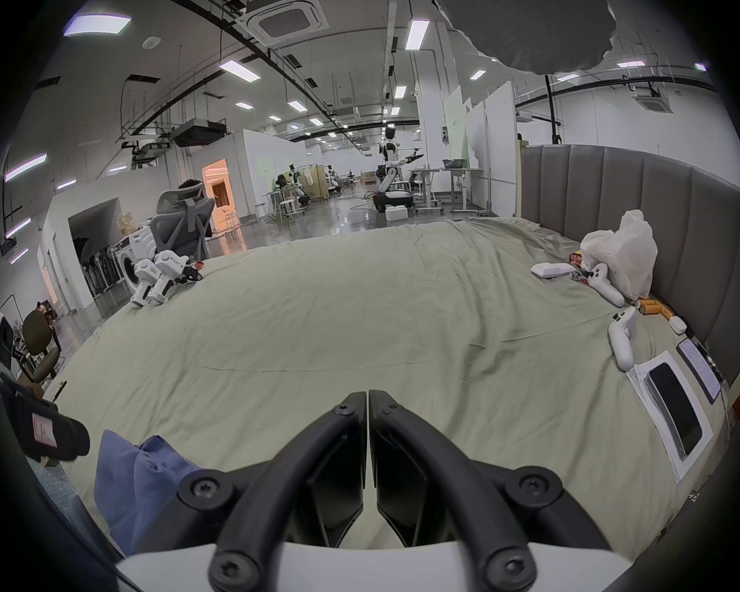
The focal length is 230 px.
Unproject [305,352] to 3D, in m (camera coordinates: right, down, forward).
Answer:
(-0.101, 0.088, 0.342)

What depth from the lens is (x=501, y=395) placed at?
225 millimetres

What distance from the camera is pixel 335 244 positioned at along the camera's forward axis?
2.759 ft

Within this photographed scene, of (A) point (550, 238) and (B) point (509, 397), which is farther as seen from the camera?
(A) point (550, 238)

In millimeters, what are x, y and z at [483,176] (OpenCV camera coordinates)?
(1774, -1868, 2998)

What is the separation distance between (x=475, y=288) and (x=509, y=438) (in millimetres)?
311

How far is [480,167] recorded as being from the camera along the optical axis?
3.02 metres

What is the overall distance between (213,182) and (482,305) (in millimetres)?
7958

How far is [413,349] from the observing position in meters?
0.32

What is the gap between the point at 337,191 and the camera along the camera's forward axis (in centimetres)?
628.3

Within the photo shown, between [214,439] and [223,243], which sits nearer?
[214,439]

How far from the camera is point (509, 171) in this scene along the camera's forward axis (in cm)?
210.8

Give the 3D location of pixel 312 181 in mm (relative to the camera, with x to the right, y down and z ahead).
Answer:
(-1722, -3388, 6134)

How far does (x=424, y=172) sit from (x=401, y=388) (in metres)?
4.20

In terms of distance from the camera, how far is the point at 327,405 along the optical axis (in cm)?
25.4

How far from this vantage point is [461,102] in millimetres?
2517

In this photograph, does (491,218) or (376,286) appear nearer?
(376,286)

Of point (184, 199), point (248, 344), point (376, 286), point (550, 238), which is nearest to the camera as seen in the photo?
point (248, 344)

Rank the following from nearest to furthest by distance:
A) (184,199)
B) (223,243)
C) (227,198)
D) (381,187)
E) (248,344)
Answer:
1. (248,344)
2. (184,199)
3. (381,187)
4. (223,243)
5. (227,198)

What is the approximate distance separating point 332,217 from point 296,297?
161.73 inches

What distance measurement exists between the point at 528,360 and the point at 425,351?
0.15 metres

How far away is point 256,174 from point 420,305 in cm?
708.2

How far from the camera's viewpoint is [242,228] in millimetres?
5379
